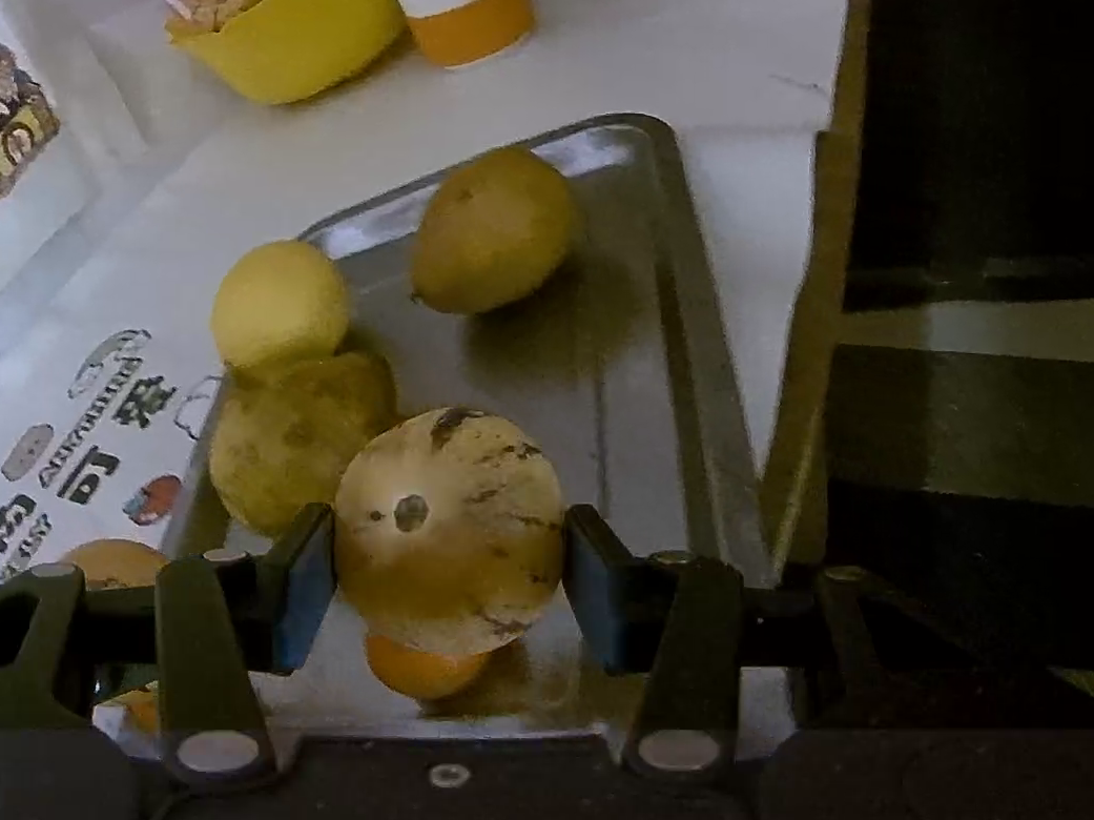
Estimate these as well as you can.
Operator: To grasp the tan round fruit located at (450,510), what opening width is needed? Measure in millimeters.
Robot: 39 mm
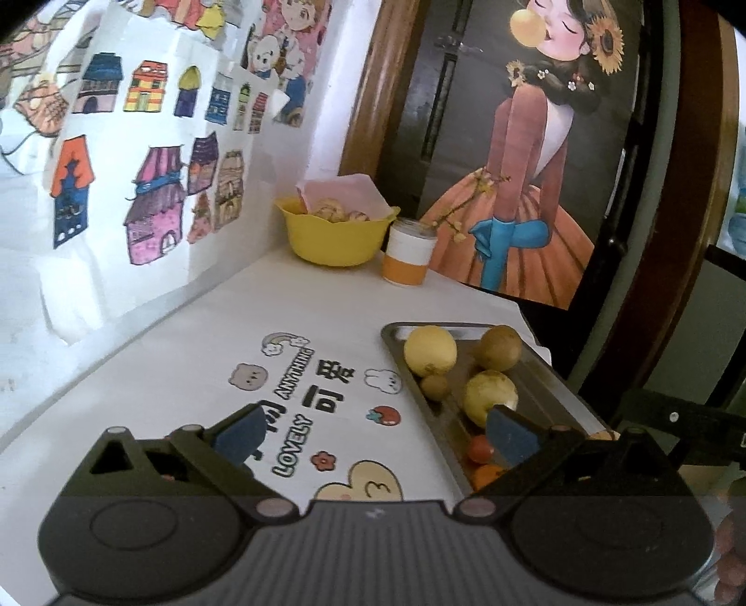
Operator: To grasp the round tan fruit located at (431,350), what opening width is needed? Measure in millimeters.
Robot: 54 mm
